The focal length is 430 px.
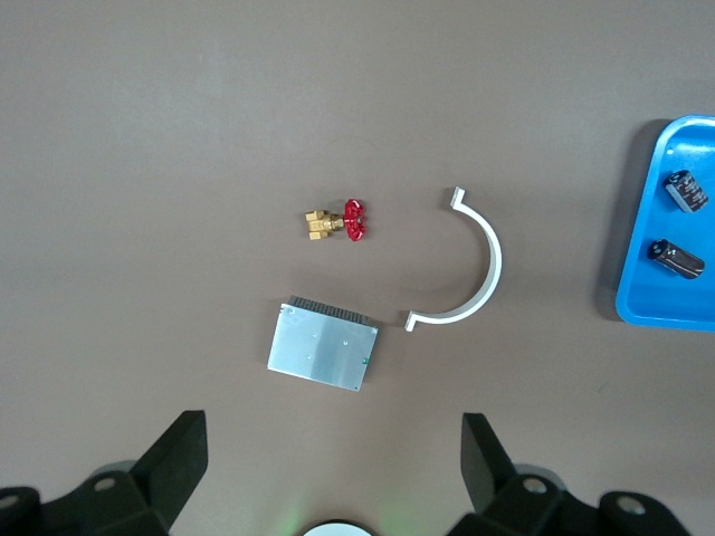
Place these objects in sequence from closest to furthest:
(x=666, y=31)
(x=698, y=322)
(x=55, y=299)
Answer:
(x=666, y=31), (x=698, y=322), (x=55, y=299)

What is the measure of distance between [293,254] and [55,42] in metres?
0.378

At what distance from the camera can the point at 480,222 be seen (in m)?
0.538

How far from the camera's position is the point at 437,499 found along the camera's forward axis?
2.235 feet

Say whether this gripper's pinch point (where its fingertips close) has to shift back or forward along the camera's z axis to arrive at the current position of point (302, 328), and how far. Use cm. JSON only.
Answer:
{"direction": "forward", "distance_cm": 40.3}

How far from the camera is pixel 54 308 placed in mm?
606

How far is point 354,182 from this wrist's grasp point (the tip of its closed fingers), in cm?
42.8

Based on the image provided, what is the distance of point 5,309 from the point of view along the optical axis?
1.991 ft

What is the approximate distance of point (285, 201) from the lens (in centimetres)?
56.2

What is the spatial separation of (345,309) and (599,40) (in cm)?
45.3

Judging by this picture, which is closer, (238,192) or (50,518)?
(50,518)

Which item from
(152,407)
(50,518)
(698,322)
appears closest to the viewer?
(50,518)

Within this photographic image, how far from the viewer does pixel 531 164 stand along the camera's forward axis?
54.3cm

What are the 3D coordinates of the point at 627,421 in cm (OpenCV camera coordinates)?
(39.6, 22.2, 63.9)

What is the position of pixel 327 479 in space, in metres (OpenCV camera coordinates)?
(-0.052, 0.324, 0.676)

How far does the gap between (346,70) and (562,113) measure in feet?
0.880

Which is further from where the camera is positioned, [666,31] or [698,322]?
[698,322]

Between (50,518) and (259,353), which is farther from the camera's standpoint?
(259,353)

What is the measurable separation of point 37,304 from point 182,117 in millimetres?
341

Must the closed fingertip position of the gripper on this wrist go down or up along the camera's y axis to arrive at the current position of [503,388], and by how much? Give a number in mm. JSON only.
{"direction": "down", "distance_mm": 105}

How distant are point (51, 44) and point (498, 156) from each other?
0.559 m

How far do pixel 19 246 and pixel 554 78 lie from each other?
72.7 centimetres

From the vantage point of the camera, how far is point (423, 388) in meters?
0.630

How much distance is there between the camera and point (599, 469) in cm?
66.1

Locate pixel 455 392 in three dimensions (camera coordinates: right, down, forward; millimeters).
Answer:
(137, 175, 631)

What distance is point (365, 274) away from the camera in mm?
586

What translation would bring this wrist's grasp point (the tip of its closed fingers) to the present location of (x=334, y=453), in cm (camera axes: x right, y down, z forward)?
(-3.0, 21.6, 49.9)
